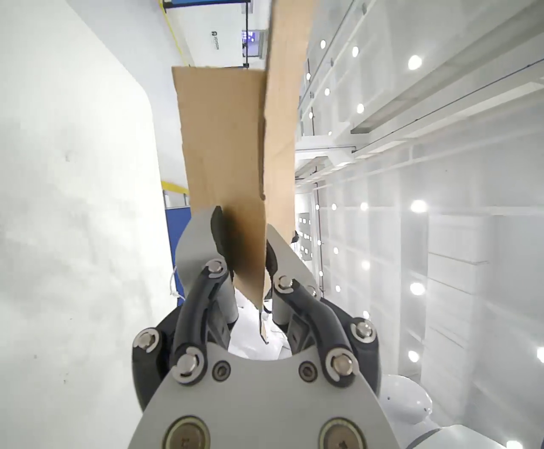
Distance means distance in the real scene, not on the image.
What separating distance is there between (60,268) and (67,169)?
5.05 inches

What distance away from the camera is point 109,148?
1.123 feet

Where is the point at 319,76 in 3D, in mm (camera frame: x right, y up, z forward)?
(1508, 4258, 5472)

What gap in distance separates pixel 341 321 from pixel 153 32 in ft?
11.047

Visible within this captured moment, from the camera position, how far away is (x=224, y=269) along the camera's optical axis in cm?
9.0

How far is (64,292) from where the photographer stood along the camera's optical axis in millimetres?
233

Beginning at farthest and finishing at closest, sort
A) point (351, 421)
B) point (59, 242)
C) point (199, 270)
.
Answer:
point (59, 242)
point (199, 270)
point (351, 421)

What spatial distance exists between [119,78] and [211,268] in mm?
510

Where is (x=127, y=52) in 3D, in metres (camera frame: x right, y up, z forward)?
(-1.187, 1.533, 1.618)

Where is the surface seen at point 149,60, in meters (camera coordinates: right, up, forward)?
(-1.233, 1.816, 2.047)

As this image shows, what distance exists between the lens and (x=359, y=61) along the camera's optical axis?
13.708ft

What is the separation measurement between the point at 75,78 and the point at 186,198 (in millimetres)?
2834

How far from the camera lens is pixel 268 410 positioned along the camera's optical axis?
0.167 feet

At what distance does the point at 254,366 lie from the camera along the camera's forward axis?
6.0 cm

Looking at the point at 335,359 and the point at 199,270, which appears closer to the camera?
the point at 335,359

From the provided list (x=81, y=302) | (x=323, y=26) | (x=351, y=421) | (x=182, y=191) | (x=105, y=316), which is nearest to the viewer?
(x=351, y=421)

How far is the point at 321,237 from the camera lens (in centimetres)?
726.9

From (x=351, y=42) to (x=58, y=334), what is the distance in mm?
6184

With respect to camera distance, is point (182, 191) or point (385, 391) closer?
point (385, 391)

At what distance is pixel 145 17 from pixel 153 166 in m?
2.731

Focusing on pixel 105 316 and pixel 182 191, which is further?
pixel 182 191

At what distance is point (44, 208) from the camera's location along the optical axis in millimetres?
216

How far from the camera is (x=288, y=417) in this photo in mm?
50
